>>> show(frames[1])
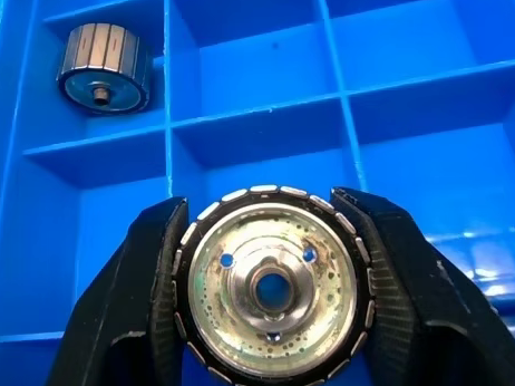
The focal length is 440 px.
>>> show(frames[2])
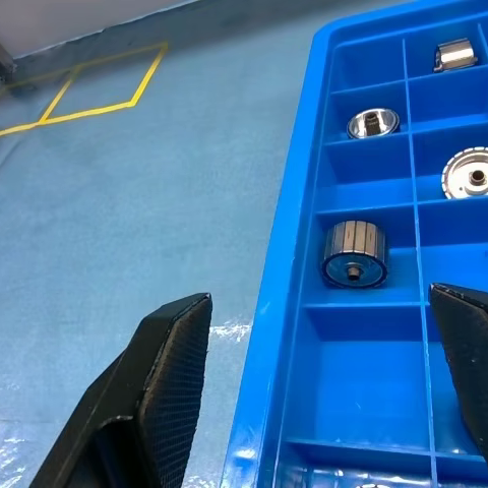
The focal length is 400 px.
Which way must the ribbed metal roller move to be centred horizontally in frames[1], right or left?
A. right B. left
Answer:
A. right
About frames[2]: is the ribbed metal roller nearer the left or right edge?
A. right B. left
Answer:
A. right
